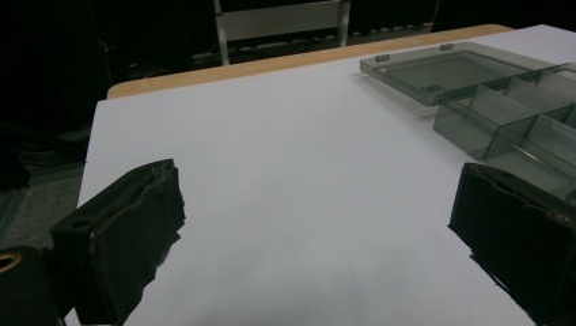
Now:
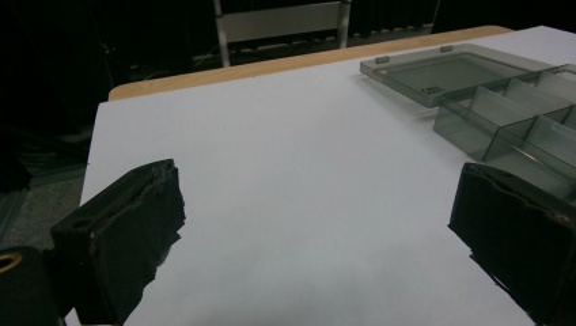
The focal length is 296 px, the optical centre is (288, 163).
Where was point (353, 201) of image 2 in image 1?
[353, 200]
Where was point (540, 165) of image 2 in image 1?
[540, 164]
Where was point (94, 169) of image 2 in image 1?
[92, 167]
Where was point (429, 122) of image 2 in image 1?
[430, 121]
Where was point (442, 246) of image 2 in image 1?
[442, 245]
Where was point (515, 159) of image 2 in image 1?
[515, 158]
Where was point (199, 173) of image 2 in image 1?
[198, 172]
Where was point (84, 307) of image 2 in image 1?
on the gripper
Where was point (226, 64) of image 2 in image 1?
[225, 62]
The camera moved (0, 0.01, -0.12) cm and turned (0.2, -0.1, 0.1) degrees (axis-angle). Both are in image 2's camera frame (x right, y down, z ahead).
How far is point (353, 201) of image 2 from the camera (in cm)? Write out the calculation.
In image 1: (353, 200)
Lens distortion: small
Corrected for the turn = (353, 200) rotated by (-0.2, 0.1, -0.1) degrees = (354, 201)
Parallax in x = 354 - 353 = 1 px, too small to triangulate
Depth ≈ 23.7 cm
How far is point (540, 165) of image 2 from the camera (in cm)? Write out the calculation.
In image 1: (540, 164)
Lens distortion: small
Corrected for the turn = (540, 164) rotated by (-0.2, 0.1, -0.1) degrees = (541, 165)
Parallax in x = 541 - 540 = 1 px, too small to triangulate
Depth ≈ 21.8 cm
